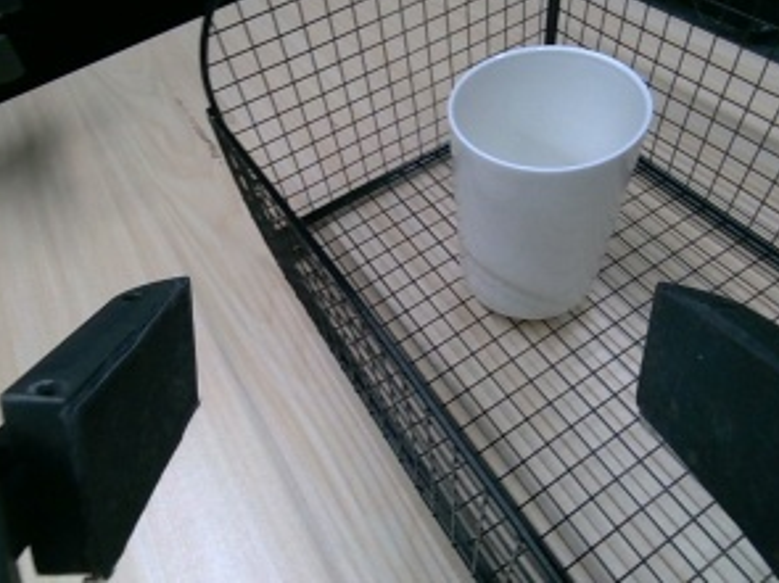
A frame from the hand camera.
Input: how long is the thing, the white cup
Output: 11.5 cm.
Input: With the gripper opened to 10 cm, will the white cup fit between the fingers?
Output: Yes.
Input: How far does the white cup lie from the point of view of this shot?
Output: 19.0 cm.
